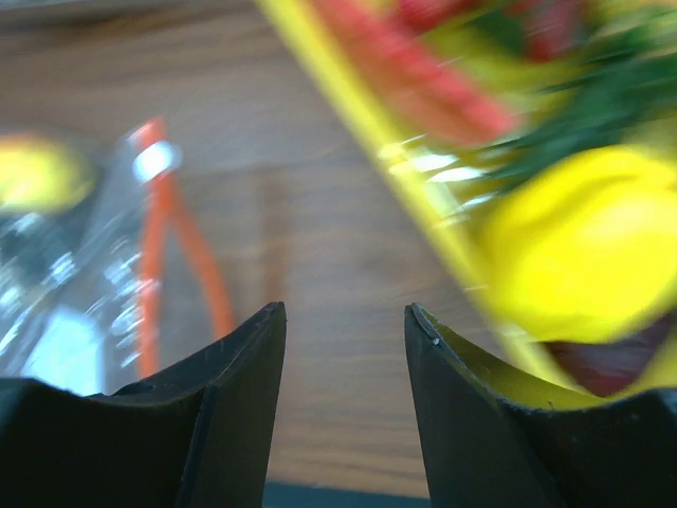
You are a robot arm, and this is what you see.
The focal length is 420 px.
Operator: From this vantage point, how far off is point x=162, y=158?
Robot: 22.6cm
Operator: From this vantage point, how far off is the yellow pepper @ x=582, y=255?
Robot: 17.7cm
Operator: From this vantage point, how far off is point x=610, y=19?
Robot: 19.7cm
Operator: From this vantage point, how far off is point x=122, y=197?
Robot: 33.1cm
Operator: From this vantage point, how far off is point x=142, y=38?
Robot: 31.6cm
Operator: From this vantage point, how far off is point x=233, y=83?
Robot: 30.4cm
